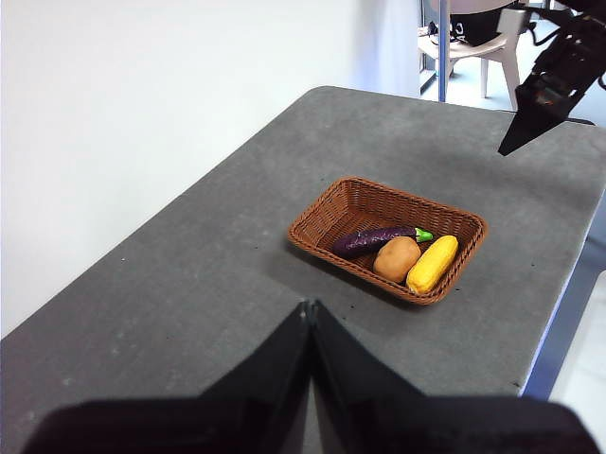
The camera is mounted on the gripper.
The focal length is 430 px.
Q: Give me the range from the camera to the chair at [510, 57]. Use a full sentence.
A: Measured from the camera, the chair at [510, 57] is 176.1 cm away.
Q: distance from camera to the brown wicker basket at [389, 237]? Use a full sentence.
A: The distance from the camera to the brown wicker basket at [389, 237] comes out to 70.8 cm.
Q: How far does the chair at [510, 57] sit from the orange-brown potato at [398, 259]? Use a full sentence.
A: The straight-line distance between the orange-brown potato at [398, 259] and the chair at [510, 57] is 149.4 cm.
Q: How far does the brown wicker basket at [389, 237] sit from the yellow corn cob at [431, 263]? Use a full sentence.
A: The actual distance between the yellow corn cob at [431, 263] and the brown wicker basket at [389, 237] is close to 9.1 cm.
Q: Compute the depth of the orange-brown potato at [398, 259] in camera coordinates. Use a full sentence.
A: The depth at the orange-brown potato at [398, 259] is 66.0 cm.
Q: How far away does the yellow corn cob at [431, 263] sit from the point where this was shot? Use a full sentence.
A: The photo places the yellow corn cob at [431, 263] at a depth of 64.2 cm.
